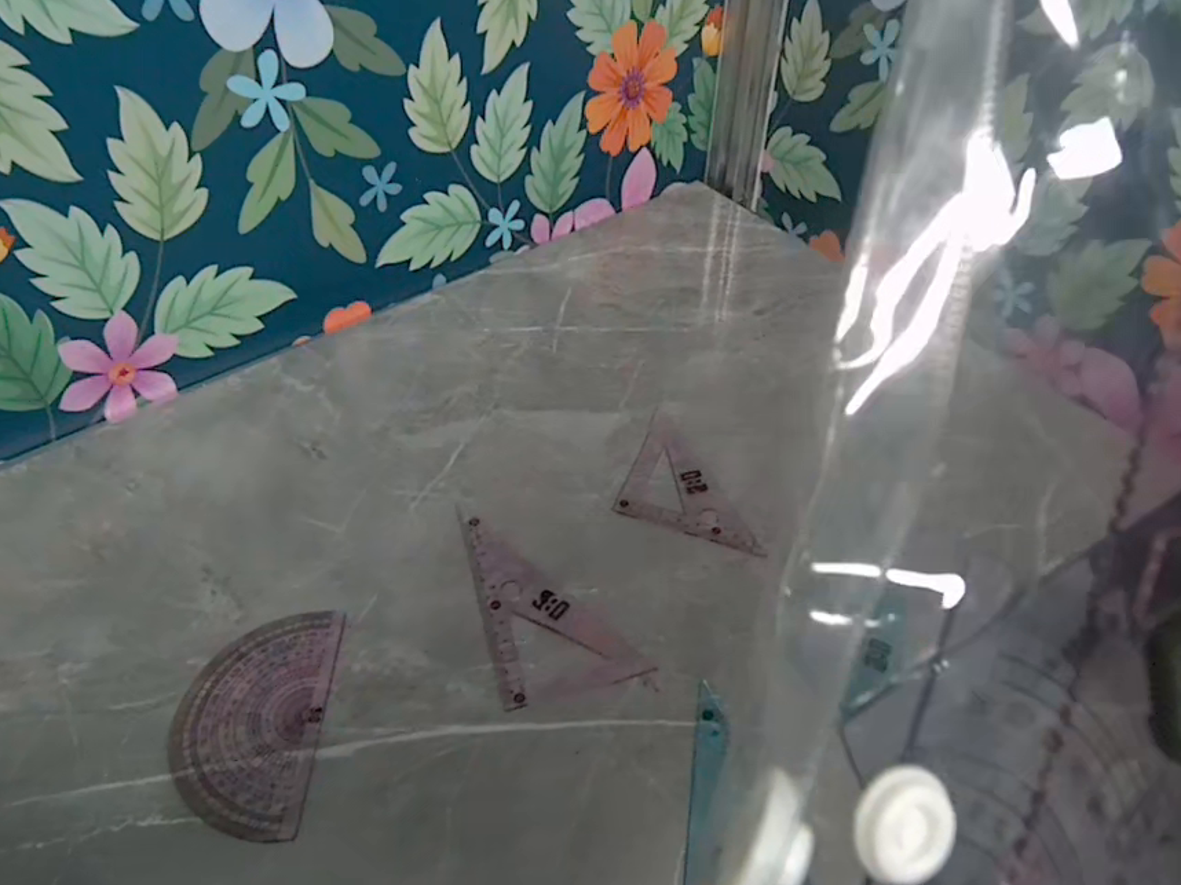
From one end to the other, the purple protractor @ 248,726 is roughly 8.6 cm.
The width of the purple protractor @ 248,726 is 5.9 cm.
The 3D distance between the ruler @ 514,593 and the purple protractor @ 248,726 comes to 12.1 cm.
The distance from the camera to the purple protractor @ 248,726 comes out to 37.2 cm.
